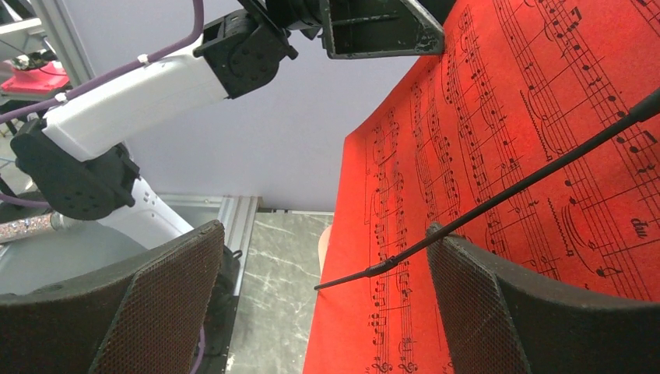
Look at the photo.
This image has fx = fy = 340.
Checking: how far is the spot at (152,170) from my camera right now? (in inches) 32
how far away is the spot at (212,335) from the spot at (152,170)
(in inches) 17
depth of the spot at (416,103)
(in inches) 8
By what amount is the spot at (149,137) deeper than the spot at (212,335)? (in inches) 5
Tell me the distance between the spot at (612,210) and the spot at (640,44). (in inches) 2
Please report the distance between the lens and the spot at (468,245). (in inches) 4
